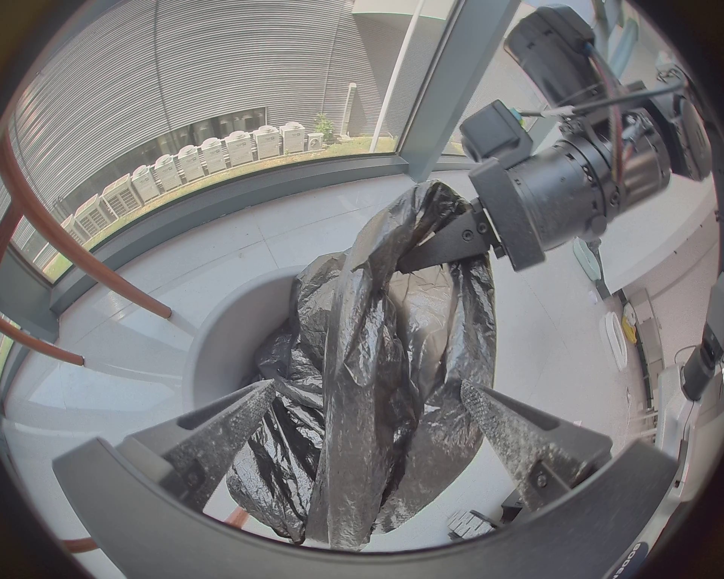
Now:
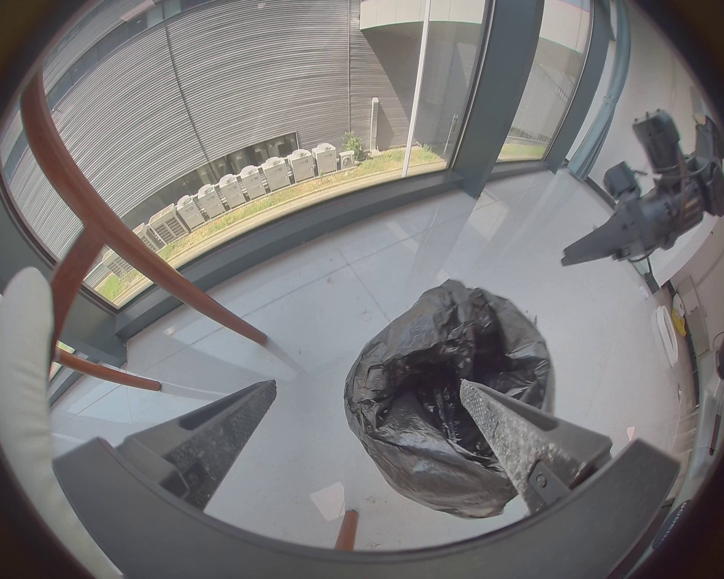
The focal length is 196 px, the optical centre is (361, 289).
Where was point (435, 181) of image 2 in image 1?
[378, 162]
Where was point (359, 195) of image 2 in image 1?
[290, 170]
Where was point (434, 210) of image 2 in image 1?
[369, 192]
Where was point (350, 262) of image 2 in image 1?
[265, 238]
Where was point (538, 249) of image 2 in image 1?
hidden
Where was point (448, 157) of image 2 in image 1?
[396, 141]
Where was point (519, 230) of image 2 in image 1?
hidden
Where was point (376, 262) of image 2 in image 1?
[293, 239]
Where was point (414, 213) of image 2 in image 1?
[347, 193]
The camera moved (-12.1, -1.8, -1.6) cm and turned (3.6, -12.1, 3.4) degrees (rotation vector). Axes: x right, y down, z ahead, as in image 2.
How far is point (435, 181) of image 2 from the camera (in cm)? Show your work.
Match in image 1: (378, 162)
Lens distortion: too large to triangulate
Depth ≈ 70.0 cm
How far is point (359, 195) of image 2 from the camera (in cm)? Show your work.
Match in image 1: (290, 170)
Lens distortion: too large to triangulate
Depth ≈ 62.3 cm
